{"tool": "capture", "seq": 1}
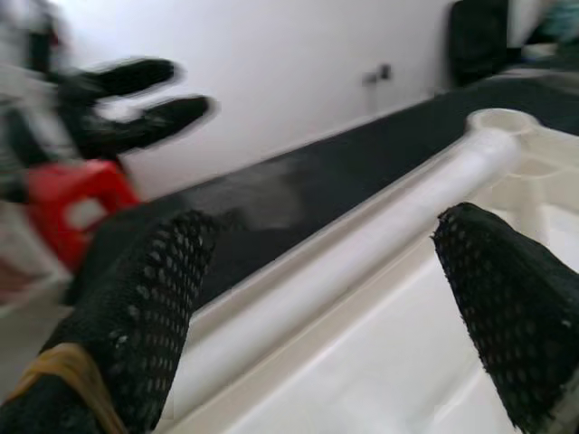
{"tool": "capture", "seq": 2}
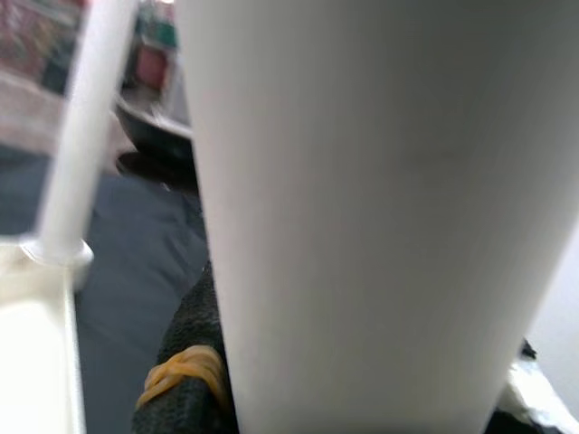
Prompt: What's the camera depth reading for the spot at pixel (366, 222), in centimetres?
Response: 5

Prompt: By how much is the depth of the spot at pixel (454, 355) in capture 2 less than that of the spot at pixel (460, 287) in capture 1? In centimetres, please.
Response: 3

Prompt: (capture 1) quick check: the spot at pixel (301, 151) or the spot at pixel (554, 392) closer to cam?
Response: spot at pixel (554, 392)

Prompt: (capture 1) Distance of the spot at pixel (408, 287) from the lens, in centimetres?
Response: 24

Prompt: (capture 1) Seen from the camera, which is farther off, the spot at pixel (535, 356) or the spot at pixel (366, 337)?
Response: spot at pixel (366, 337)

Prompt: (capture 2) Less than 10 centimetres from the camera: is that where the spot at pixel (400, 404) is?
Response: yes

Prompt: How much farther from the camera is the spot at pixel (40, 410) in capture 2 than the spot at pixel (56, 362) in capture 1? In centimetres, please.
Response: 17

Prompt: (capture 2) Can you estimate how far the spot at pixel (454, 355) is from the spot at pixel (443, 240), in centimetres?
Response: 2

